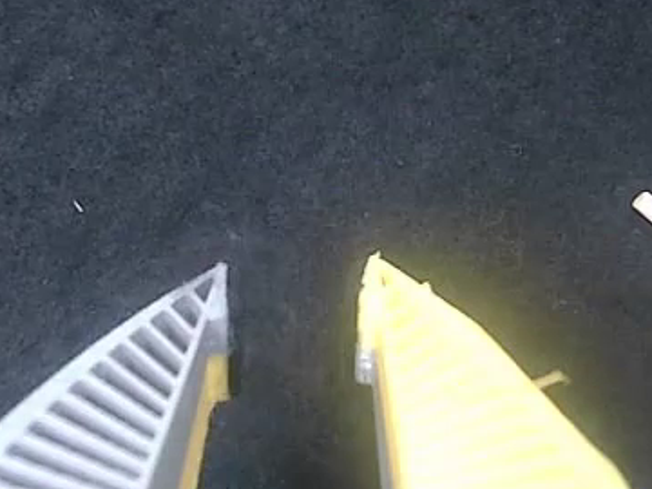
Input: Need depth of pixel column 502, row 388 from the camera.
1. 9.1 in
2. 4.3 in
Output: 2.
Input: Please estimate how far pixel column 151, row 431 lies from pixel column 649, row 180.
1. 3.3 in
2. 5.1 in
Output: 2.
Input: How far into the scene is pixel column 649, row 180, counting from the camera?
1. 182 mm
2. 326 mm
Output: 1.
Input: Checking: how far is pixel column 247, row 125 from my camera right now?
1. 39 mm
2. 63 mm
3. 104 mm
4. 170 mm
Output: 4.
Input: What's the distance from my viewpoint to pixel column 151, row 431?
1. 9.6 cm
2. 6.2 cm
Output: 1.
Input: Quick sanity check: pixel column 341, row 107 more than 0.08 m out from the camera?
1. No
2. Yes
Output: 2.
